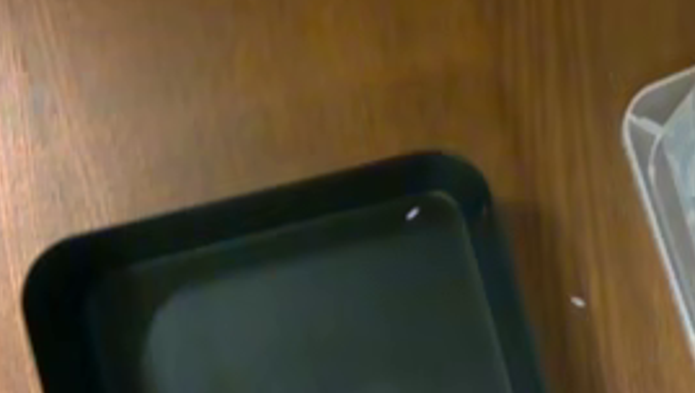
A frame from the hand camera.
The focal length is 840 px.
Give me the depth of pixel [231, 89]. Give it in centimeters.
Approximately 40.3 centimeters.
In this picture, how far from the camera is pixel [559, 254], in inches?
Approximately 14.9 inches.
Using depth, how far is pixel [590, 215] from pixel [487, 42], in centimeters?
Approximately 9.5 centimeters.
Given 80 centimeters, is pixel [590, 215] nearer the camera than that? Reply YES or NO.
YES.
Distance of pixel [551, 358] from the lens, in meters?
Approximately 0.369 meters.
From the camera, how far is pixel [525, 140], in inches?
Approximately 15.3 inches.
